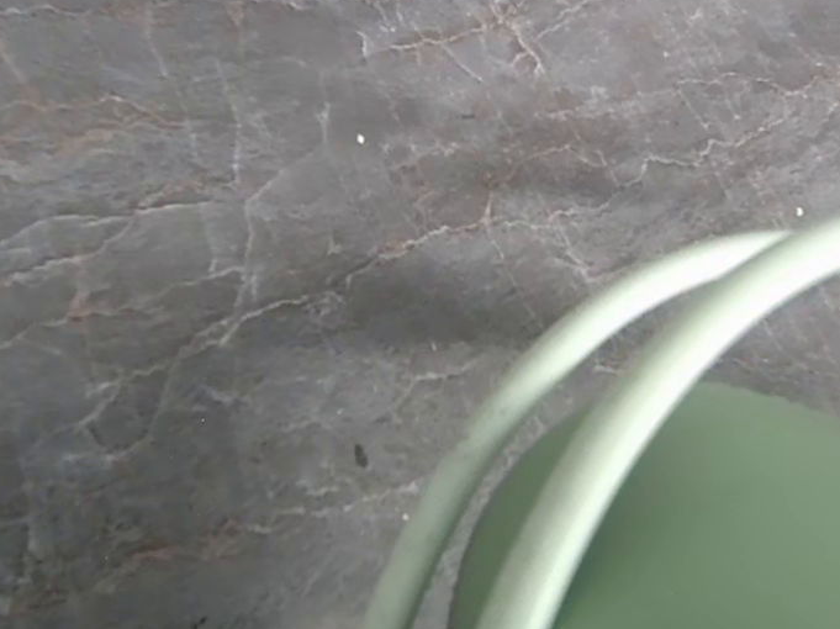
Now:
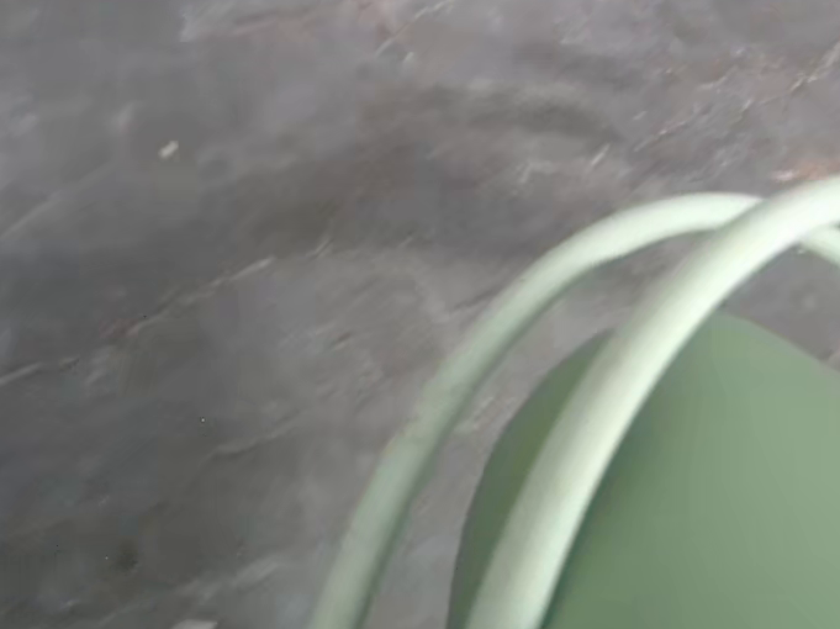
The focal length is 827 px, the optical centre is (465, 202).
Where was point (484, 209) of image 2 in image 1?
[613, 192]
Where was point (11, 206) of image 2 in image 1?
[251, 180]
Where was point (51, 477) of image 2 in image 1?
[298, 390]
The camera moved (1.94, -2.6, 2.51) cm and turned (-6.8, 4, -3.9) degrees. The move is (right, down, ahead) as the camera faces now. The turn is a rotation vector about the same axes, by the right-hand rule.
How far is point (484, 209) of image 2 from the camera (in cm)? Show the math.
Match in image 1: (613, 192)
Lens distortion: small
Without the rotation = (613, 192) rotated by (6.8, -4, 3.9) degrees = (559, 102)
Shift in y = 102 - 209 = -107 px
Pixels from centre = 102 - 202 = -100 px
Depth = (focal length · move down - pixels from centre · move ahead) / shift = (827 · (-2.6) - (-100) · 2.51) / (-107) = (-2150.2 - (-251)) / (-107) = -1899.2 / (-107) = 17.7 cm
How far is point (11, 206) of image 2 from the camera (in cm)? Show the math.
Match in image 1: (251, 180)
Lens distortion: small
Without the rotation = (251, 180) rotated by (6.8, -4, 3.9) degrees = (191, 62)
Shift in x = 191 - 11 = 180 px
Pixels from centre = 191 - 465 = -274 px
Depth = (focal length · move right - pixels from centre · move ahead) / shift = (827 · 1.94 - (-274) · 2.51) / 180 = (1604.38 - (-687.74)) / 180 = 2292.12 / 180 = 12.7 cm
